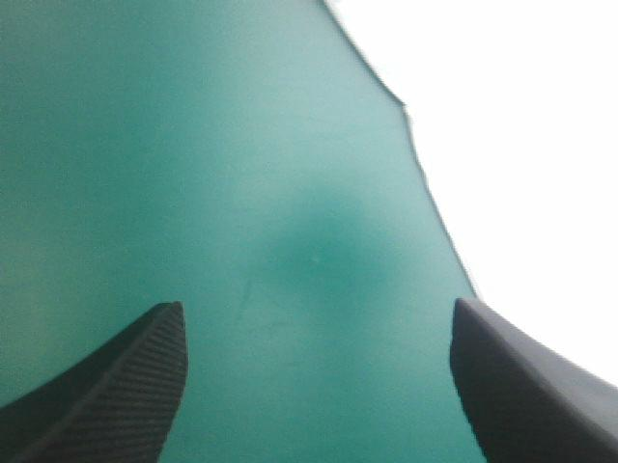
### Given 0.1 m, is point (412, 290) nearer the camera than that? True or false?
false

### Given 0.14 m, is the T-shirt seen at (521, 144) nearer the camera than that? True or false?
false

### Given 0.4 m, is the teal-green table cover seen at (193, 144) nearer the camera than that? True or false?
true

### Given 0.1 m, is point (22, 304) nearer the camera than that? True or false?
false

